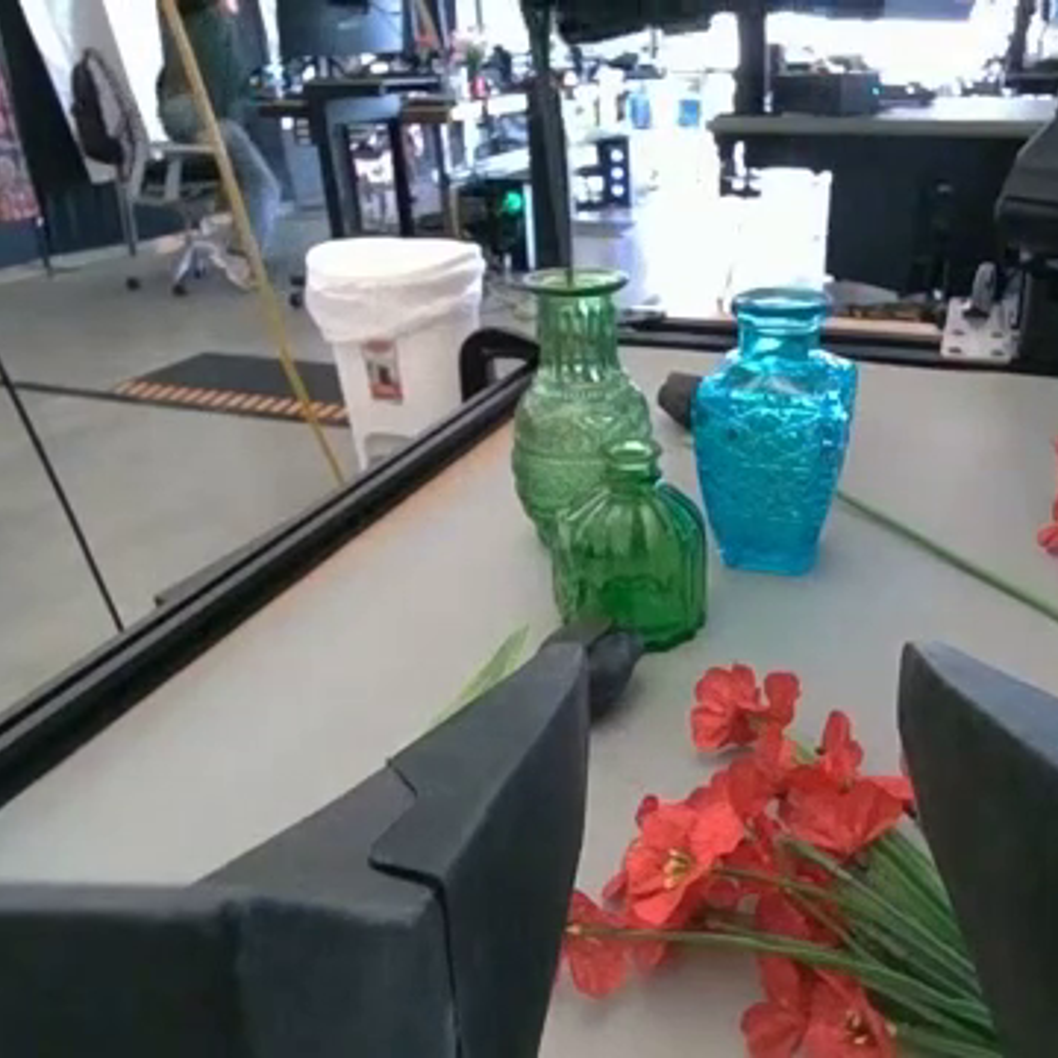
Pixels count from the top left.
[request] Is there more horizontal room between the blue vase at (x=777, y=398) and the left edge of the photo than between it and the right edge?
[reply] yes
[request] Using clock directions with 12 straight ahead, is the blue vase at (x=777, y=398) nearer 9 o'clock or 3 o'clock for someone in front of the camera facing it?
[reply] 9 o'clock
